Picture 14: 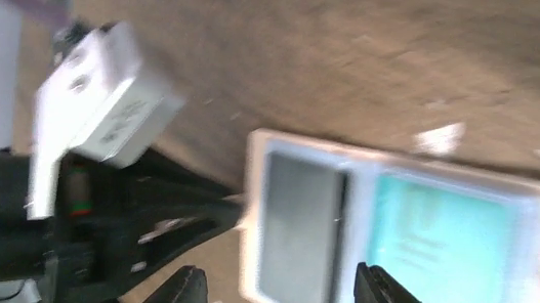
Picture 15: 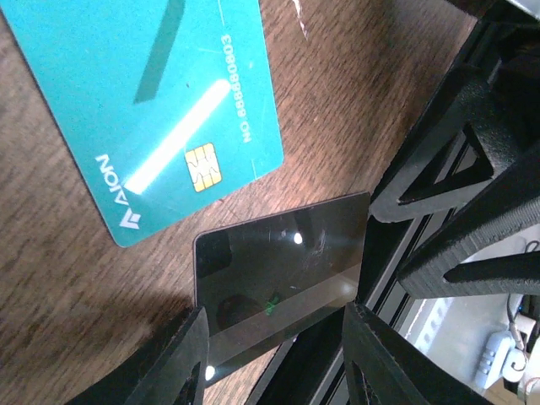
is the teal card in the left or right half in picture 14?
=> right
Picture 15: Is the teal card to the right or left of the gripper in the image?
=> left
